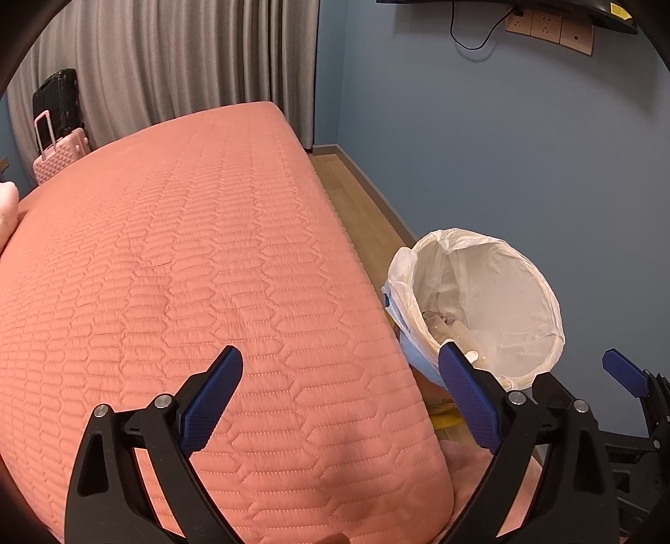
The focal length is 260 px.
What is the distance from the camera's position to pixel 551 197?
0.422 meters

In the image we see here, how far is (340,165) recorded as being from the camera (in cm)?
153.2

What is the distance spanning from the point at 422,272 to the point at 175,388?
0.348 meters

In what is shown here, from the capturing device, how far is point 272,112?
78.2 centimetres

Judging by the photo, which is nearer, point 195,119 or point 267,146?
point 267,146

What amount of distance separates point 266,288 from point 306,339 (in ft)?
0.251

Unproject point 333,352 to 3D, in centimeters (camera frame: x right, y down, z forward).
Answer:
(-0.7, 7.4, 23.8)

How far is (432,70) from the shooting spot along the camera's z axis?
0.620 metres

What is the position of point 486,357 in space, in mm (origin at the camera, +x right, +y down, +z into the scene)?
(265, 153, 396)

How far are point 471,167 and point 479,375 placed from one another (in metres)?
0.747

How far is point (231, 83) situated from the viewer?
1.054m

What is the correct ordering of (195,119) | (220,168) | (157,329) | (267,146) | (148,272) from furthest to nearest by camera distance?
(195,119)
(267,146)
(220,168)
(148,272)
(157,329)

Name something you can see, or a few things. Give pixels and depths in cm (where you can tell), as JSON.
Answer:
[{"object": "pink bed", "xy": [168, 251], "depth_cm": 30.6}, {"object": "pink suitcase", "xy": [63, 155]}, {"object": "bin", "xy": [503, 284], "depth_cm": 36.9}]

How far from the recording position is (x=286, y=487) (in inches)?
5.91

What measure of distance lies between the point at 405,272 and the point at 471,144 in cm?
58.0

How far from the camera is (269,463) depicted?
0.162 metres

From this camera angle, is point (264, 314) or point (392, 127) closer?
point (264, 314)

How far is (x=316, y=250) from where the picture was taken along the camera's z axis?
326 millimetres
